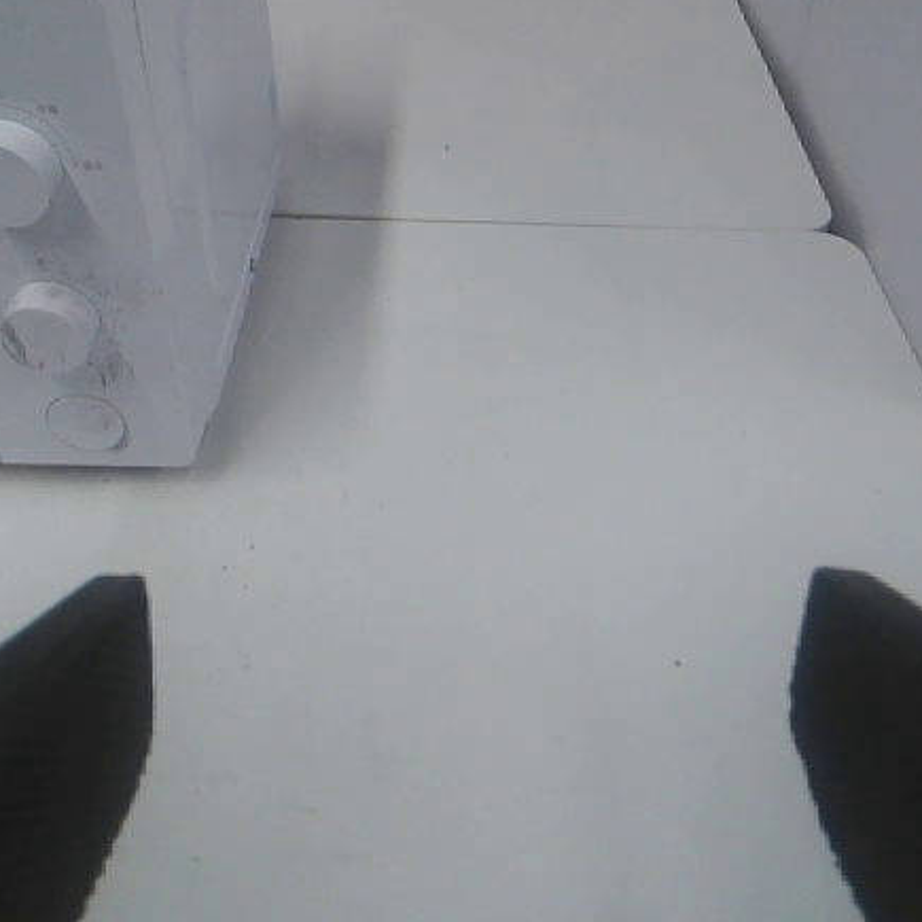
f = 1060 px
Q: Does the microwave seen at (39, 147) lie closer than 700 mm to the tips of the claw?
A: yes
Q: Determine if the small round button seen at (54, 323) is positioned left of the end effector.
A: yes
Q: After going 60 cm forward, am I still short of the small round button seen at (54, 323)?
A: no
